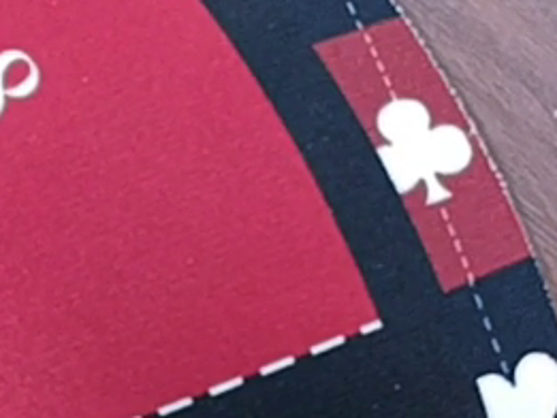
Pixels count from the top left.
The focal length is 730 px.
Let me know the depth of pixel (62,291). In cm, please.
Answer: Around 10.0 centimeters.
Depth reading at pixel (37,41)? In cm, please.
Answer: Around 10.7 centimeters.
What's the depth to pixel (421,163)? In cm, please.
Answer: Around 10.6 centimeters.
